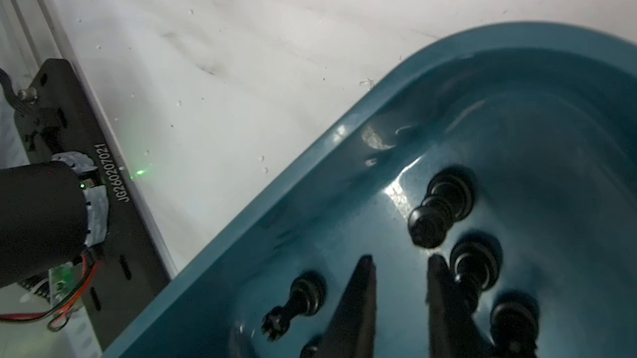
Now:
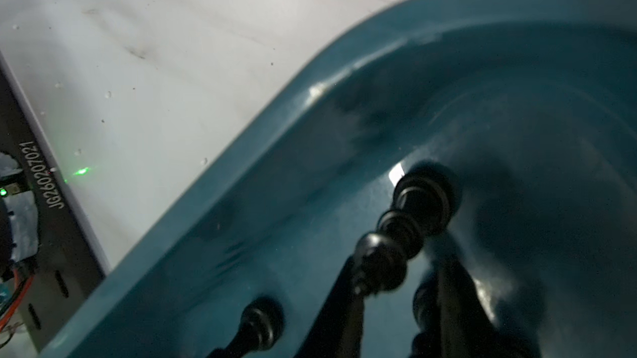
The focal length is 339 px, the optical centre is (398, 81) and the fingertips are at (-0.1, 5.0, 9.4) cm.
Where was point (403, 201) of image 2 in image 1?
[436, 191]
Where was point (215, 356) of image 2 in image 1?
[276, 311]
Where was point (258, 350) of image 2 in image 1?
[305, 314]
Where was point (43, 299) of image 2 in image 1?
[105, 283]
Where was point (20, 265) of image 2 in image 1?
[89, 251]
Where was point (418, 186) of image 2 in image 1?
[446, 181]
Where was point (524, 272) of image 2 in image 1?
[526, 246]
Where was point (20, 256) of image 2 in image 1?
[92, 242]
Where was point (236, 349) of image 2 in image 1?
[290, 309]
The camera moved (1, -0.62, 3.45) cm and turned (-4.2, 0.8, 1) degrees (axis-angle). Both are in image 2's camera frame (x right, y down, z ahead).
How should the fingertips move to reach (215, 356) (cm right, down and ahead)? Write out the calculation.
Same point in image 1: (276, 311)
Lens distortion: small
With the camera's turn undone = (276, 311) rotated by (4.2, -0.8, -1) degrees = (280, 279)
Disparity in y = 279 - 356 = -77 px
Pixels from centre = 279 - 81 = 198 px
Depth = (focal length * move down - pixels from centre * move ahead) / disparity = (339 * (-0.62) - 198 * 3.45) / (-77) = (-210.18 - 683.1) / (-77) = -893.28 / (-77) = 11.6 cm
Right of the camera ~ -6.3 cm
Down from the camera ~ 8.8 cm
Offset = (right, down, depth) - fingertips = (-6.3, 8.8, 11.6) - (-0.1, 5.0, 9.4) = (-6.2, 3.8, 2.2) cm
Between the fingers? no
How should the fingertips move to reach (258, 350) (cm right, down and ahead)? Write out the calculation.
Same point in image 1: (305, 314)
Lens distortion: small
With the camera's turn undone = (305, 314) rotated by (4.2, -0.8, -1) degrees = (308, 281)
Disparity in y = 281 - 350 = -69 px
Pixels from centre = 281 - 81 = 200 px
Depth = (focal length * move down - pixels from centre * move ahead) / disparity = (339 * (-0.62) - 200 * 3.45) / (-69) = (-210.18 - 690) / (-69) = -900.18 / (-69) = 13.0 cm
Right of the camera ~ -5.4 cm
Down from the camera ~ 9.7 cm
Offset = (right, down, depth) - fingertips = (-5.4, 9.7, 13.0) - (-0.1, 5.0, 9.4) = (-5.3, 4.7, 3.6) cm
Between the fingers? no
